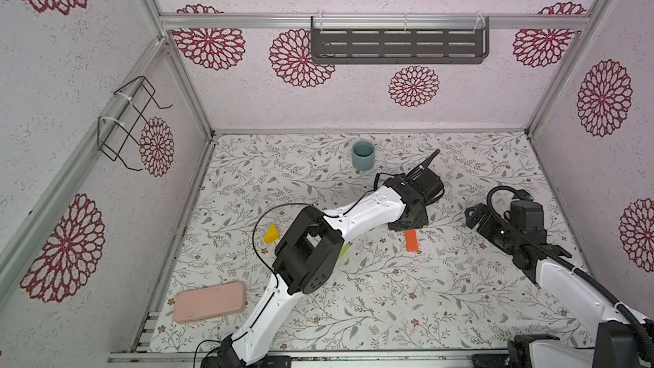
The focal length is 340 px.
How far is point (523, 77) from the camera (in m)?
1.123
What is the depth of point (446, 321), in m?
0.831
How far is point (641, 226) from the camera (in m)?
0.819
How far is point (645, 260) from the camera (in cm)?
80.7
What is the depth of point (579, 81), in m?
1.041
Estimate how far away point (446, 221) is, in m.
1.014
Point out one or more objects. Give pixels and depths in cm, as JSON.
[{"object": "teal cup", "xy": [362, 153], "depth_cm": 111.1}]
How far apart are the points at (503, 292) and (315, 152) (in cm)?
70.5
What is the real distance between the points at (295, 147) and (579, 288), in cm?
90.5
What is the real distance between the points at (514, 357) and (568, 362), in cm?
15.5
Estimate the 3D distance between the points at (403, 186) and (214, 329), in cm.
56.8
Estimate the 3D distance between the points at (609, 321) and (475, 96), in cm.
85.6
